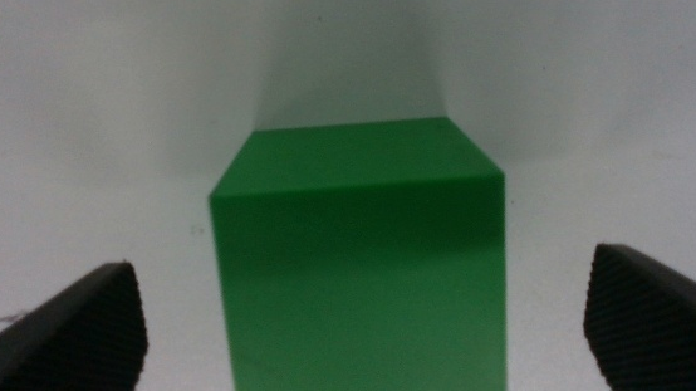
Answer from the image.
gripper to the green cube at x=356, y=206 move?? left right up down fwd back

0.2in to the left, 1.4in up and 0.8in back

